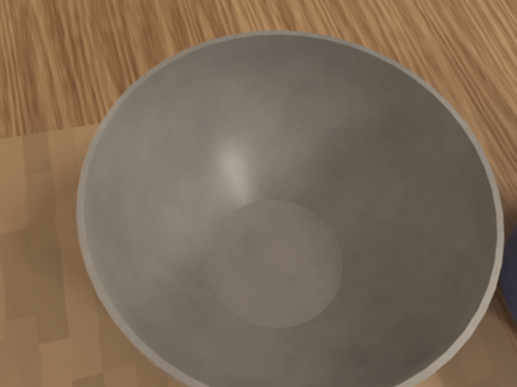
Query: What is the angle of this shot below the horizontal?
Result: 62 degrees.
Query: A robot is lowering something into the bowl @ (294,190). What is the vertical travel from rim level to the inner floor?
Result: 3 inches.
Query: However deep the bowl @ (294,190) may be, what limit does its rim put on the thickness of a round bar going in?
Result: 6 inches.
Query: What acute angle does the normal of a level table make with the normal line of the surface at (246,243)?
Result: 0 degrees.
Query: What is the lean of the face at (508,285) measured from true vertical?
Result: 11 degrees.
